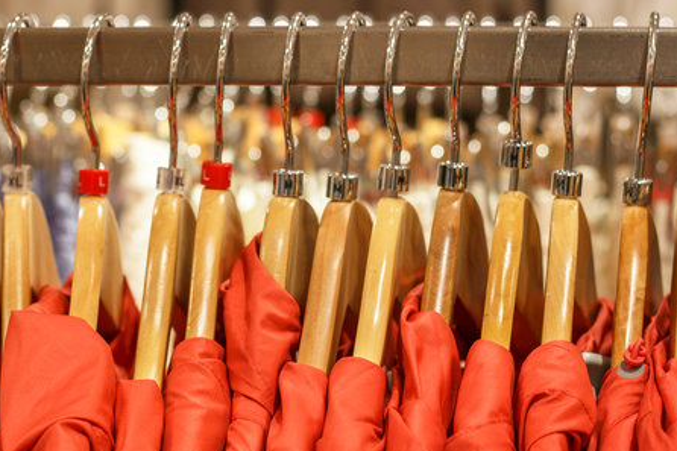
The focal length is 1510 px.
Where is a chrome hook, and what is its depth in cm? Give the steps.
Pixel: (638, 179)
Edges: (636, 204), (654, 12)
Apparent span = √((654 − 636)² + (204 − 12)²) = 193 px
True span ≈ 9.2 cm
Depth = focal length × true span / apparent span = 1510 × 9.2 / 193 = 72.0 cm
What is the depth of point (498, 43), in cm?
71.7
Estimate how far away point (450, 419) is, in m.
0.706
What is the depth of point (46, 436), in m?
0.695
